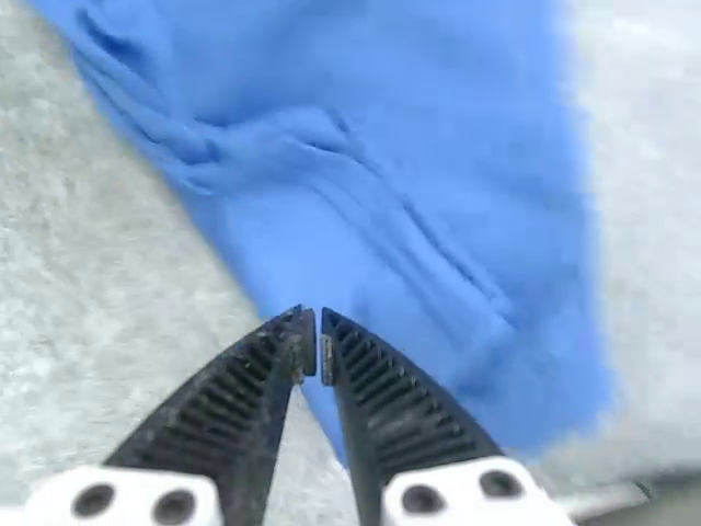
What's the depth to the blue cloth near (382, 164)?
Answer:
17.1 centimetres
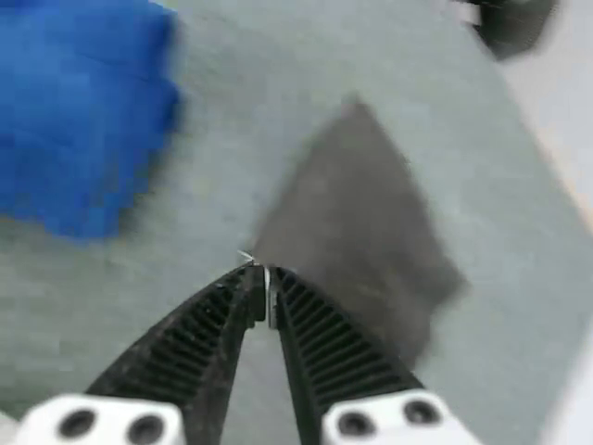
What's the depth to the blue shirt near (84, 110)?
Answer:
24.9 centimetres
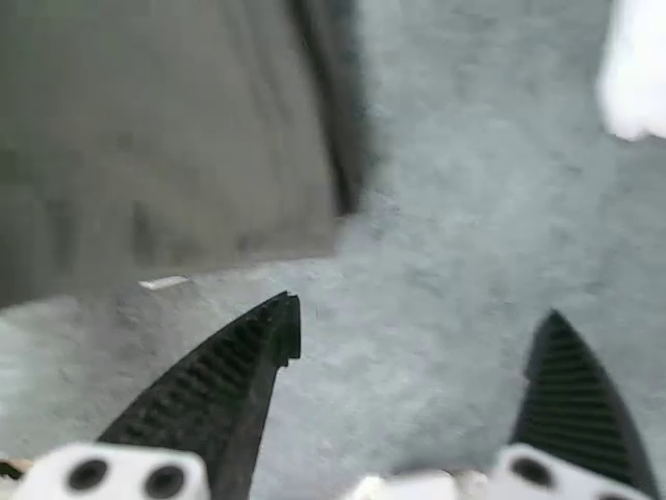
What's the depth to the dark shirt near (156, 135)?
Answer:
17.0 centimetres
